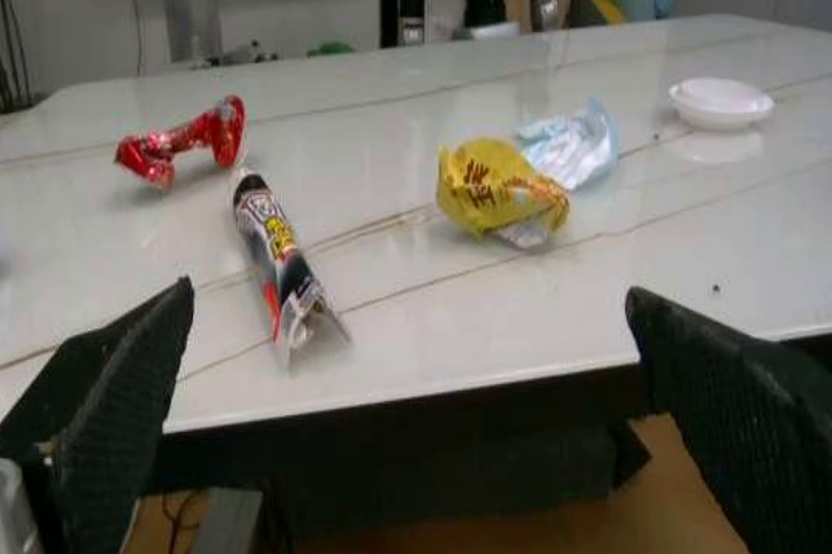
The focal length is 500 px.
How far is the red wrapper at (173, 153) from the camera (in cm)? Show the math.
Physical size: about 11.0 cm
Edge pixels: (133, 170), (245, 124)
Apparent size = sqrt((245 - 133)^2 + (170 - 124)^2) = 121 px
Depth = focal length * physical size / apparent size = 500 * 11.0 / 121 = 45.5 cm
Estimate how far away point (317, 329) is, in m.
0.30
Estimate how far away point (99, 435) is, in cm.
7.8
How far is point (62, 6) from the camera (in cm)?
229.6
